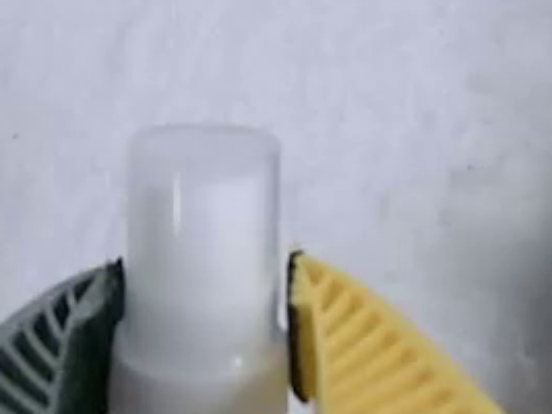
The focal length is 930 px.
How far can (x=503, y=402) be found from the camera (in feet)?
0.879

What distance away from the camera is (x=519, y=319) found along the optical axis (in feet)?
0.907

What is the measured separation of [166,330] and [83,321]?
0.010 metres

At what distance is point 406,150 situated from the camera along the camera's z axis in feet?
0.947

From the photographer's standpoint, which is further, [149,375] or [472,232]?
[472,232]

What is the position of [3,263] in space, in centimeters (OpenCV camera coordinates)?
(-7.7, 1.6, 26.3)

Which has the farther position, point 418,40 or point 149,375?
point 418,40

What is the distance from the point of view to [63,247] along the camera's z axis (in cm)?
26.7

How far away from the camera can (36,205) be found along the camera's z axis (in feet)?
0.884

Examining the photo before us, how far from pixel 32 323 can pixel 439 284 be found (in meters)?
0.178

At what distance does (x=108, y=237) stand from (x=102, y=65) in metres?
0.055

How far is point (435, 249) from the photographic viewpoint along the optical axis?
0.280 metres

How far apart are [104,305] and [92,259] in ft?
0.483

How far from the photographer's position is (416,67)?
298mm

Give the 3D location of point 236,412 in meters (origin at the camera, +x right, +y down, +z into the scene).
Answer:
(-0.005, 0.026, 0.121)

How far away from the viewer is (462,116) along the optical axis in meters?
0.294

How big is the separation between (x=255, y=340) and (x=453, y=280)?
0.541 feet

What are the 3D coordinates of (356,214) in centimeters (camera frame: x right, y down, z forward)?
(2.4, 0.2, 28.0)

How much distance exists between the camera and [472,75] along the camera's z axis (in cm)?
29.9

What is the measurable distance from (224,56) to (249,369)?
0.183 m
